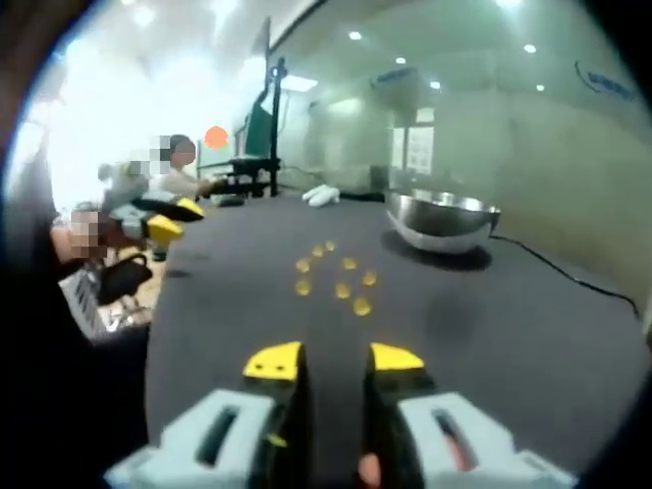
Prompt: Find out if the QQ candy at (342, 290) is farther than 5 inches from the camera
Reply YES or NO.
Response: YES

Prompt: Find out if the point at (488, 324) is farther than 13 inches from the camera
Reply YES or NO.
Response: NO

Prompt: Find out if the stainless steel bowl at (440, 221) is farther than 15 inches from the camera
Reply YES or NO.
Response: NO

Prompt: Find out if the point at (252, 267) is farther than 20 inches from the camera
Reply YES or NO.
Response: NO

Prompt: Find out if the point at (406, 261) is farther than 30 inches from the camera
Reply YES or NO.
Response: NO

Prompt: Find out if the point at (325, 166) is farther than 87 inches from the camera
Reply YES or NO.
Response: NO

